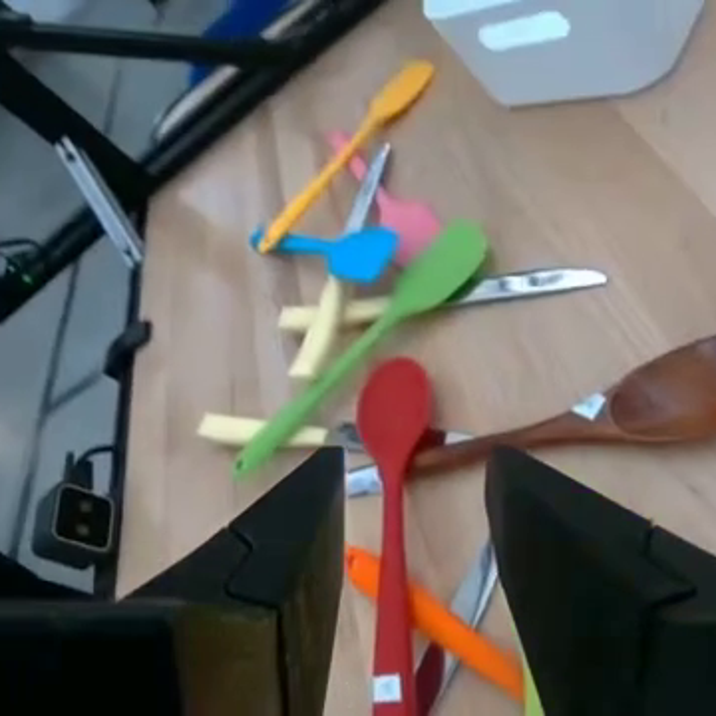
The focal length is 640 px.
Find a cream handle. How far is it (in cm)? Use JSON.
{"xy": [231, 430], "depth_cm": 42.1}
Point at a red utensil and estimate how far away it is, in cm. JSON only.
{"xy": [394, 404], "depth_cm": 34.5}
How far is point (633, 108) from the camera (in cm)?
36.6
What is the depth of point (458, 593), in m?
0.289
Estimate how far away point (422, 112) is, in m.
0.493
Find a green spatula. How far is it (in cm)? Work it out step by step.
Position in the image: (438, 271)
Edges: (235, 475), (481, 229)
Apparent size = √((481 − 235)² + (475 − 229)²) = 348 px
Actual size ≈ 20.6 cm
Distance from the camera = focal length × actual size / apparent size = 640 × 20.6 / 348 = 37.9 cm
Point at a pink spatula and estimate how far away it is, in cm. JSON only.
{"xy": [408, 217], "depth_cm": 43.0}
